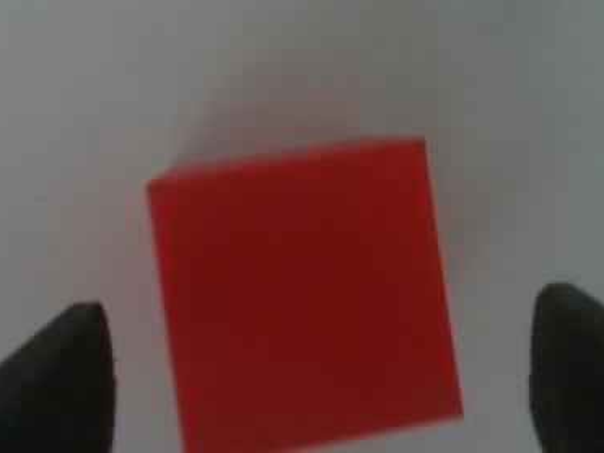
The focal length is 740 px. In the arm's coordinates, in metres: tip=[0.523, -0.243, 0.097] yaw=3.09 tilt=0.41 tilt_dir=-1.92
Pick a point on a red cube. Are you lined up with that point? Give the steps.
Red cube: at (306, 292)
Going straight down, the gripper lands at: (320, 314)
Error right in the image ≈ -0.003 m
Error up in the image ≈ 0.004 m
Image right, in the arm's axes = (cos(yaw), sin(yaw)) = (cos(3.09), sin(3.09)) = (-0.999, 0.052)
Image up, in the arm's axes = (-sin(yaw), cos(yaw)) = (-0.052, -0.999)
Move = error right × image right + error up × image up = -0.003 × (-0.999, 0.052) + 0.004 × (-0.052, -0.999) = (0.003, -0.004) m
Goal = tip + move = (0.523, -0.243) + (0.003, -0.004) = (0.526, -0.247) m
Length of the move = √(0.003² + (-0.004)²) = 0.005 m
Lined up (within 0.02 m)? 0.005 < 0.02, so yes
